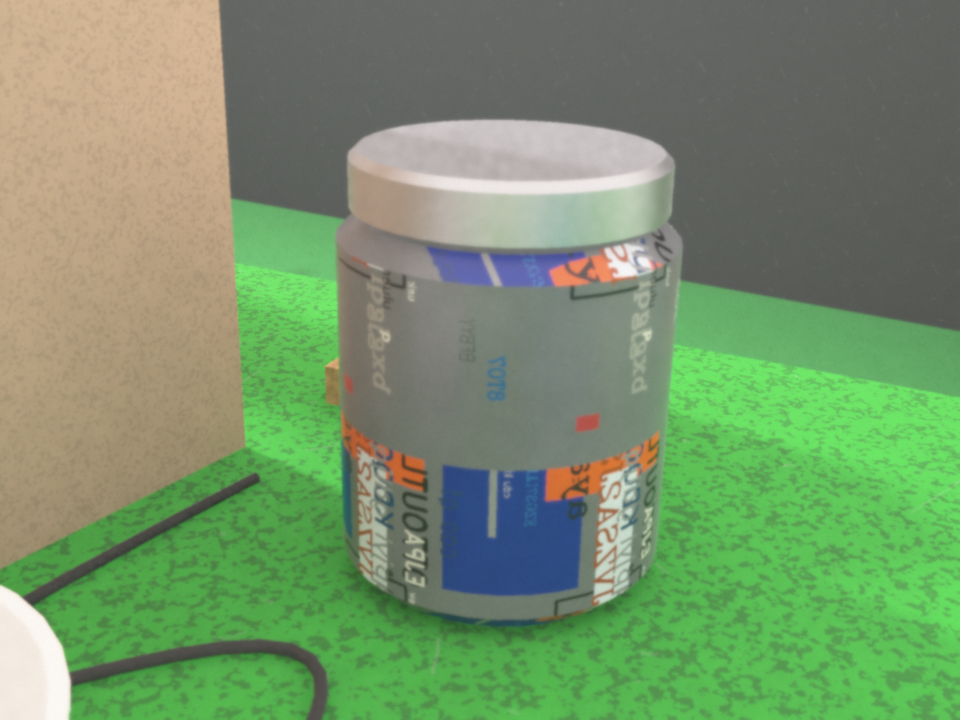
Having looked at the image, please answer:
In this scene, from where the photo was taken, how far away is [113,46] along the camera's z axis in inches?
10.99

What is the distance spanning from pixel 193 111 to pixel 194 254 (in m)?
0.039

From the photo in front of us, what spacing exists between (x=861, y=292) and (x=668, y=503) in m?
3.071

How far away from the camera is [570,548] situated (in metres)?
0.255

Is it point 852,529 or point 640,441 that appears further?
point 852,529

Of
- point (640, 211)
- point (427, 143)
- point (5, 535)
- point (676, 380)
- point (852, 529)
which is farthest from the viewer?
point (676, 380)

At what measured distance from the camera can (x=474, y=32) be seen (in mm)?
3586

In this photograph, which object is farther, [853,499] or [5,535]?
[853,499]

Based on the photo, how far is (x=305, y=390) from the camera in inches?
15.45

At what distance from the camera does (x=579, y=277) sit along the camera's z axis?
23.3 cm

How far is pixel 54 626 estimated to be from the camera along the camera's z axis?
0.263 metres

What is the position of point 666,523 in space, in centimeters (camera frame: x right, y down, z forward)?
(5.0, 4.4, 31.3)

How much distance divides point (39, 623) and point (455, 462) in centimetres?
9.0

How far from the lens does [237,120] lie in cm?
419.4

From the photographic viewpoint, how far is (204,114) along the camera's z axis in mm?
308

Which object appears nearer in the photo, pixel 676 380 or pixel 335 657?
pixel 335 657

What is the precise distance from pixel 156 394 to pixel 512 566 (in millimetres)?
120

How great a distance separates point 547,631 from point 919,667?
82 mm

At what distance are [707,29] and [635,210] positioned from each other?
124.37 inches

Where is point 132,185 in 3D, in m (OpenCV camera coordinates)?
(-0.088, -0.044, 0.293)

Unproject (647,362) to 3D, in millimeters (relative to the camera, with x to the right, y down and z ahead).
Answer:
(36, 1, 251)

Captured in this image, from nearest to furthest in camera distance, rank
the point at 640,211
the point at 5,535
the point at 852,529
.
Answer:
the point at 640,211
the point at 5,535
the point at 852,529

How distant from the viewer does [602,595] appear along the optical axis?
26.5 cm
